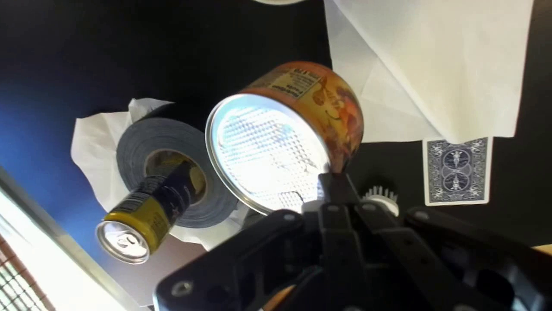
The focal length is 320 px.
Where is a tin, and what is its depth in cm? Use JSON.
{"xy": [133, 229], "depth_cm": 28.5}
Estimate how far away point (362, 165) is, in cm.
36.2
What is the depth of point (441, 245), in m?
0.112
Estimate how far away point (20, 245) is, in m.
0.876
